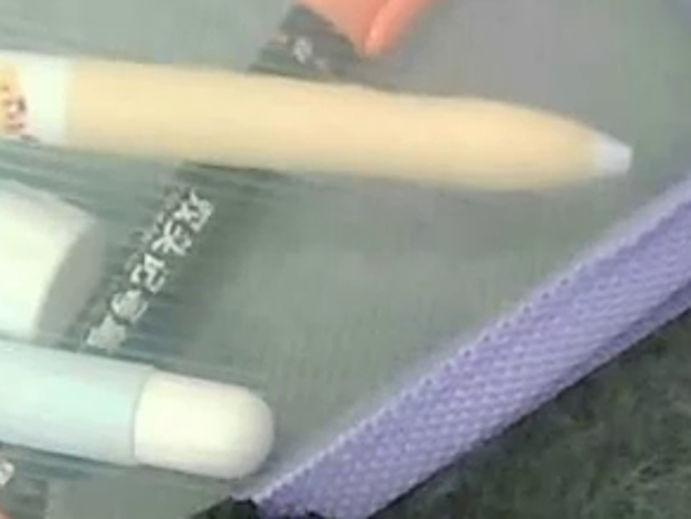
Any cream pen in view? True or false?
True.

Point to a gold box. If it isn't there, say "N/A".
N/A

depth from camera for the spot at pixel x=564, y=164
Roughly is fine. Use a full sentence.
Seen from the camera, the spot at pixel x=564, y=164 lies at a depth of 5 inches.

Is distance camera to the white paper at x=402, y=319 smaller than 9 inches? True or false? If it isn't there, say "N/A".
N/A

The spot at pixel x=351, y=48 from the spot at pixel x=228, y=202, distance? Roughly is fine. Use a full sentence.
The Euclidean distance from the spot at pixel x=351, y=48 to the spot at pixel x=228, y=202 measures 1 inch.

